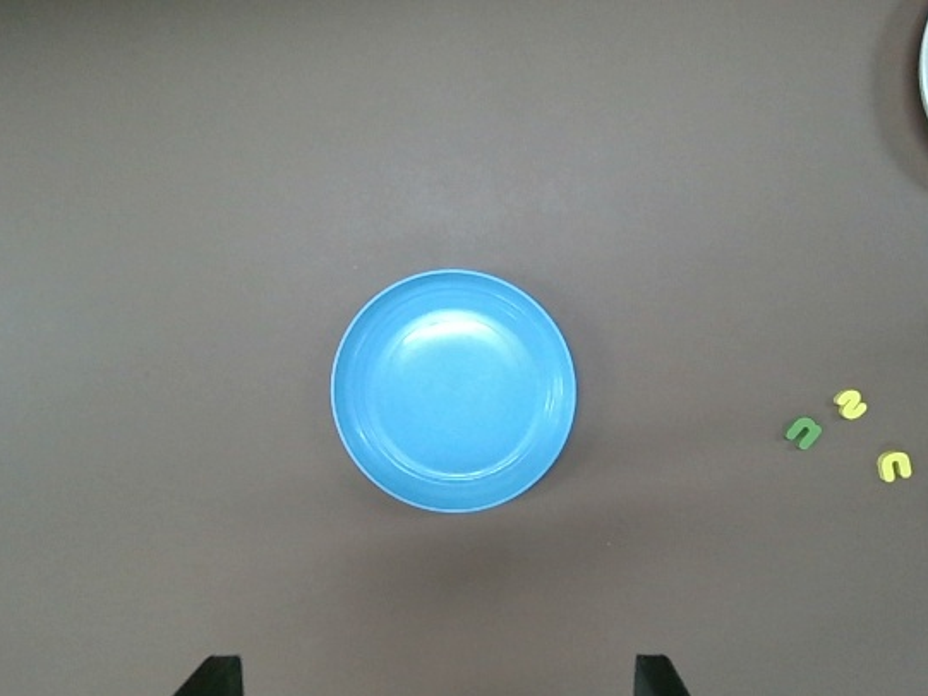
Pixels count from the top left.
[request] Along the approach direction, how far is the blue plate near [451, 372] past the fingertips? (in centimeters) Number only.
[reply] 39.3
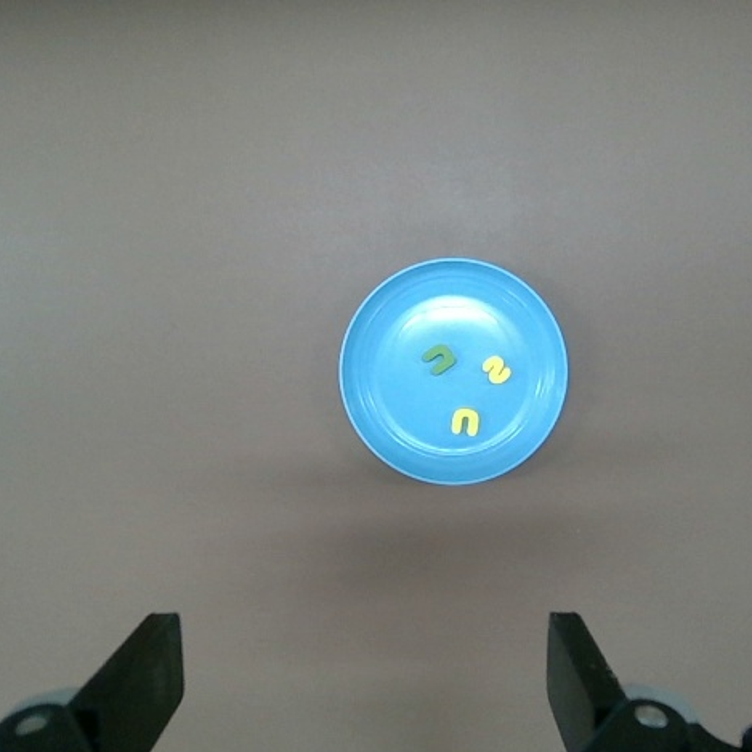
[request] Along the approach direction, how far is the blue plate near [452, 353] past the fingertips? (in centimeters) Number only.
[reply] 39.7
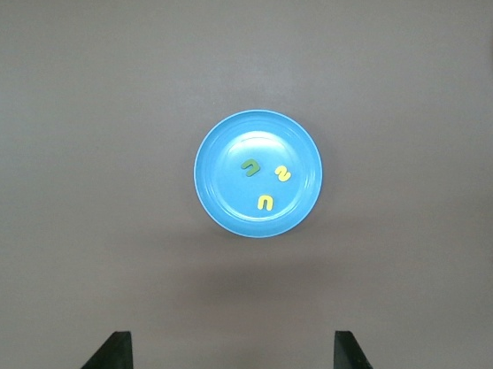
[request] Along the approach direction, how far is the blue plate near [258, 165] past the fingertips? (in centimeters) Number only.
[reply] 38.8
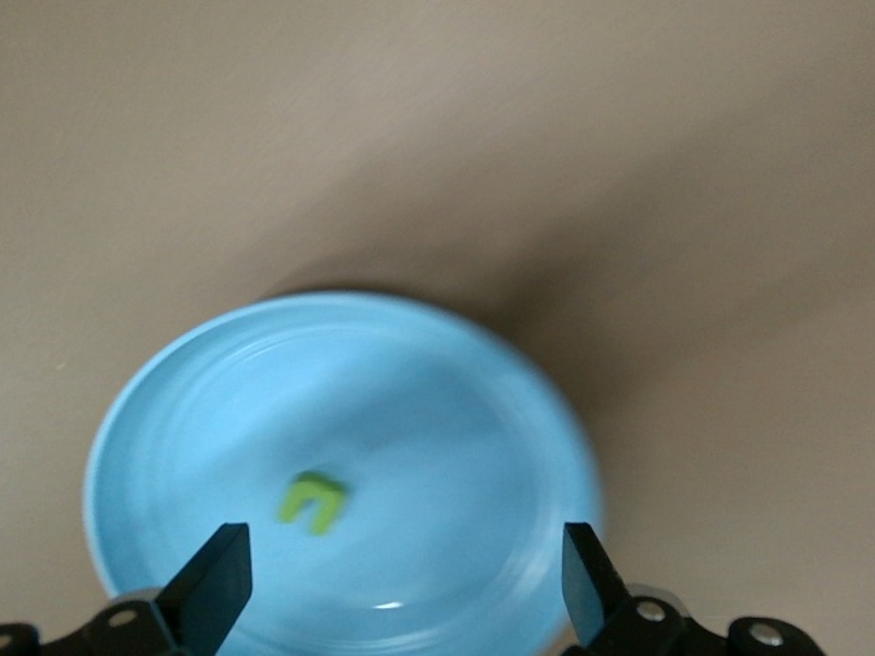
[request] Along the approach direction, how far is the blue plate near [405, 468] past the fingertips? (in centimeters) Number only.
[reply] 5.2
